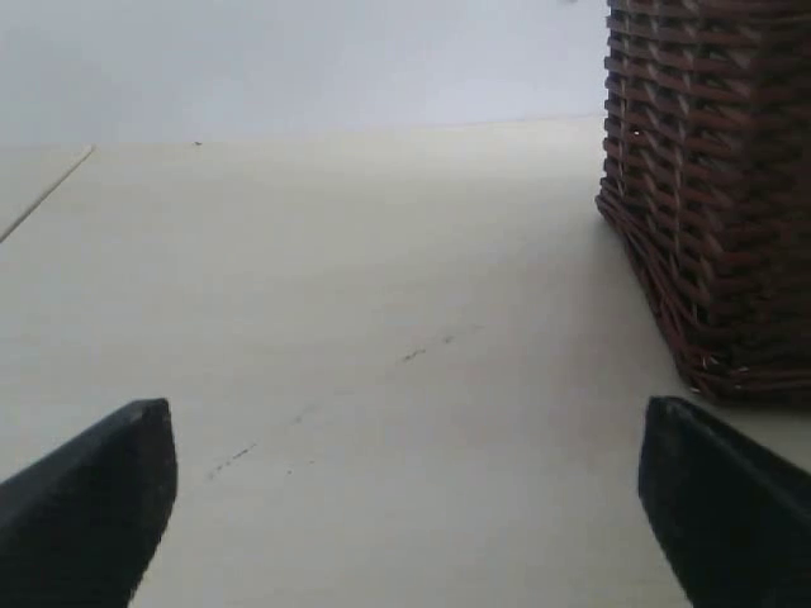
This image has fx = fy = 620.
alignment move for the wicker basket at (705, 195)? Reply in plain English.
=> 5.8 in to the right and 0.0 in up should do it.
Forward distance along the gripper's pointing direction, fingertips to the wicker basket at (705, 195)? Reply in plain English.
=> About 7.9 in along the axis.
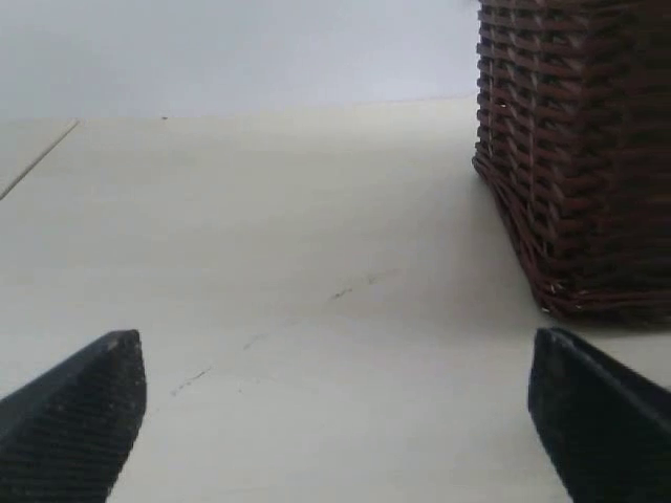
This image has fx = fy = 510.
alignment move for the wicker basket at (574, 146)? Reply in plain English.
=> 5.3 in to the right and 0.5 in up should do it.
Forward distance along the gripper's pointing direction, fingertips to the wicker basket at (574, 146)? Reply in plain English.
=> About 7.6 in along the axis.
